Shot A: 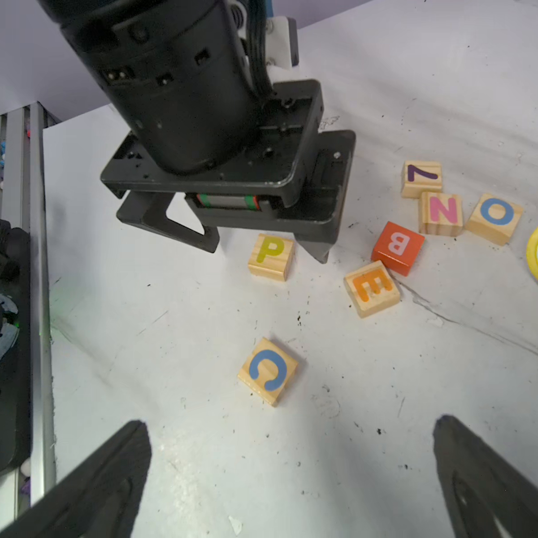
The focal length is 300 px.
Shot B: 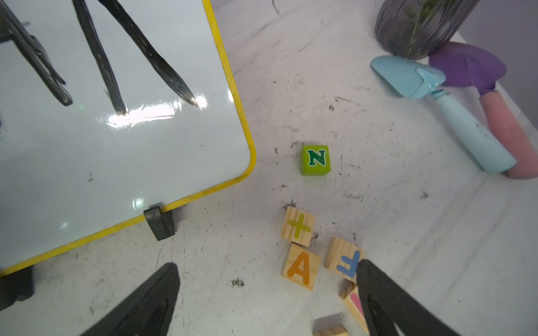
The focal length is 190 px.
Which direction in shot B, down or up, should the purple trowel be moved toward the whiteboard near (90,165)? down
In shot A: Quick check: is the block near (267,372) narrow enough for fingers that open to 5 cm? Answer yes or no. Yes.
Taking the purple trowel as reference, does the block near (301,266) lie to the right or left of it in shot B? left
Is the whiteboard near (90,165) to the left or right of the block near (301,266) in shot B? left
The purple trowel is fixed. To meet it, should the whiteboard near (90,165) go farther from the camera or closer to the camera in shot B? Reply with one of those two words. farther
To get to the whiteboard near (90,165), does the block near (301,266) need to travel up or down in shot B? up
